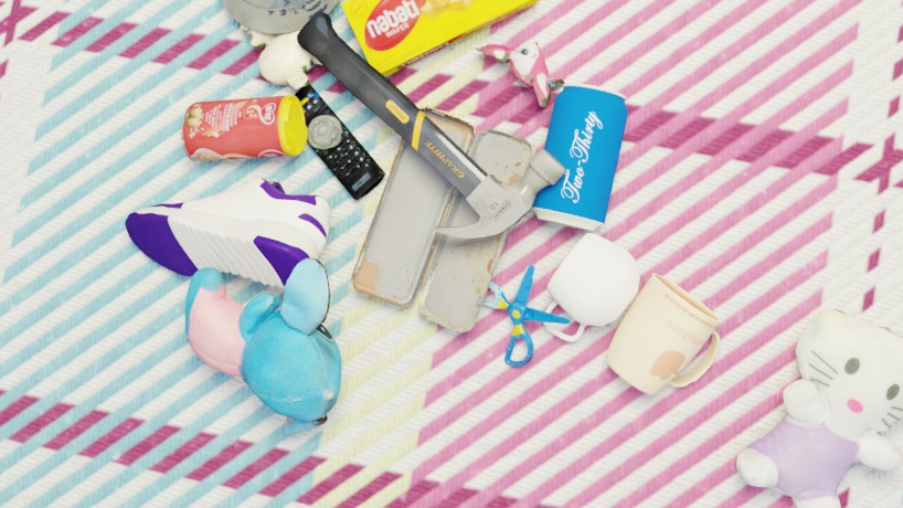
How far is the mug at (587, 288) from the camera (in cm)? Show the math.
Edge pixels: (621, 246), (557, 337)
True size ≈ 11.6 cm
Size in pixels = √((621 − 557)² + (337 − 246)²) = 111 px
Focal length ≈ 1010 px
Depth = focal length × true size ÷ size in pixels = 1010 × 11.6 ÷ 111 = 105.5 cm
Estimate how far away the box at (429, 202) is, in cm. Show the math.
Edge pixels: (493, 129), (428, 322)
True size ≈ 21.8 cm
Size in pixels = √((493 − 428)² + (322 − 129)²) = 204 px
Depth = focal length × true size ÷ size in pixels = 1010 × 21.8 ÷ 204 = 107.9 cm
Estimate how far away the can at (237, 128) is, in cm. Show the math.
Edge pixels: (182, 131), (306, 125)
True size ≈ 13.7 cm
Size in pixels = √((306 − 182)² + (131 − 125)²) = 124 px
Depth = focal length × true size ÷ size in pixels = 1010 × 13.7 ÷ 124 = 111.6 cm
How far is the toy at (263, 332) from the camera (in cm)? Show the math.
Edge pixels: (303, 259), (303, 422)
True size ≈ 16.8 cm
Size in pixels = 422 − 259 = 163 px
Depth = focal length × true size ÷ size in pixels = 1010 × 16.8 ÷ 163 = 104.1 cm
